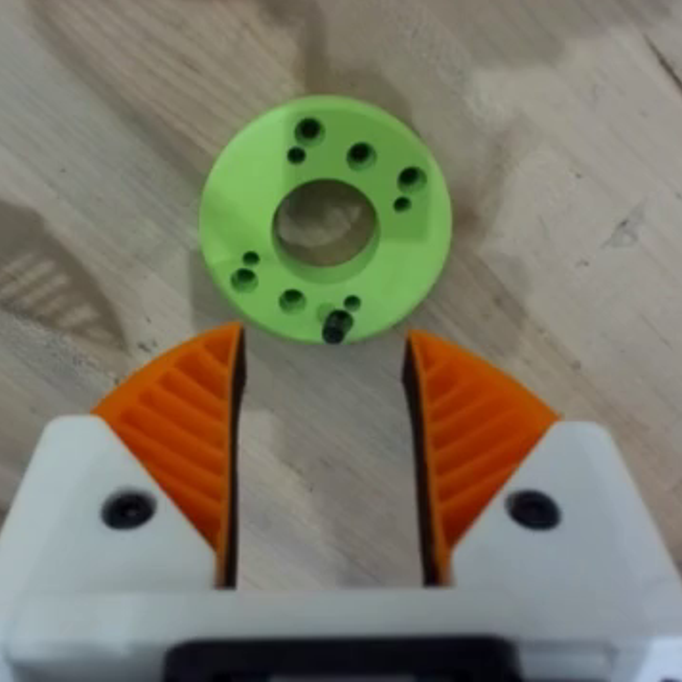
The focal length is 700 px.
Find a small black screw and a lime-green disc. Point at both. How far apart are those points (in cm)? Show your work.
Small black screw: pixel (127, 510), depth ~ 14.9 cm
Lime-green disc: pixel (328, 136), depth ~ 23.0 cm
Difference in the image plane ~ 11.1 cm
Depth difference = 23.0 - 14.9 = 8.1 cm
Straight-line distance = sqrt(difference in the image plane**2 + depth difference**2) = sqrt(11.1**2 + 8.1**2) = 13.7 cm
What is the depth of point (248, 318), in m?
0.279
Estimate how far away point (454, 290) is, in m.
0.274
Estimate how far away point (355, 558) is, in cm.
33.0
